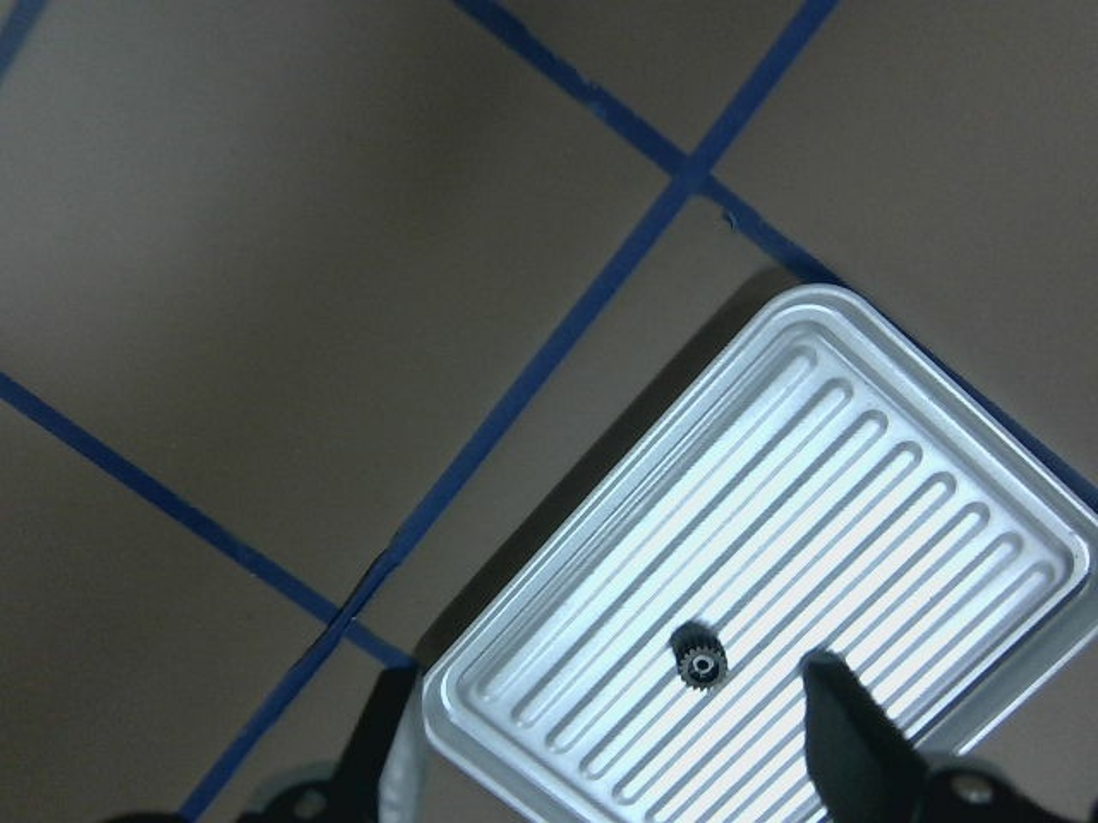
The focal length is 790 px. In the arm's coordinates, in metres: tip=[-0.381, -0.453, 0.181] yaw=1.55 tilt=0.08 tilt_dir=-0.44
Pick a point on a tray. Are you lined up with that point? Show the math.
Tray: at (892, 498)
Going straight down, the gripper lands at: (597, 485)
Error right in the image ≈ 0.121 m
Error up in the image ≈ -0.007 m
Image right, in the arm's axes = (cos(yaw), sin(yaw)) = (cos(1.55), sin(1.55)) = (0.021, 1.000)
Image up, in the arm's axes = (-sin(yaw), cos(yaw)) = (-1.000, 0.021)
Move = error right * image right + error up * image up = 0.121 * (0.021, 1.000) + (-0.007) * (-1.000, 0.021) = (0.010, 0.121) m
New position = tip + move = (-0.381, -0.453) + (0.010, 0.121) = (-0.371, -0.332) m
Distance to move = sqrt(0.010^2 + 0.121^2) = 0.121 m
Lined up (within 0.02 m)? 0.121 >= 0.02, so no
